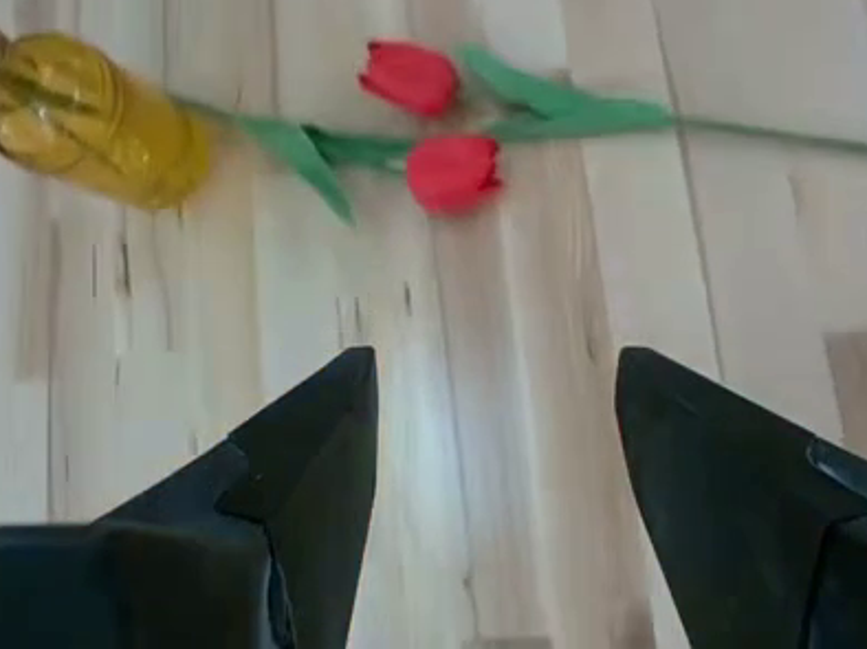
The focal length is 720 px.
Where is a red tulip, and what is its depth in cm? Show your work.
Pixel: (412, 78)
Edge pixels: (369, 63), (457, 92)
Size in the image = sqrt((457 - 369)**2 + (92 - 63)**2) = 93 px
Physical size ~ 4.5 cm
Distance from the camera = focal length * physical size / size in the image = 720 * 4.5 / 93 = 34.8 cm
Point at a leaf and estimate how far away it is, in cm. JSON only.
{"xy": [280, 135], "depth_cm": 37.8}
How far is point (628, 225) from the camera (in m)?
0.33
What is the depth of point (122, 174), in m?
0.35
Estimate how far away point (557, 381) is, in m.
0.33
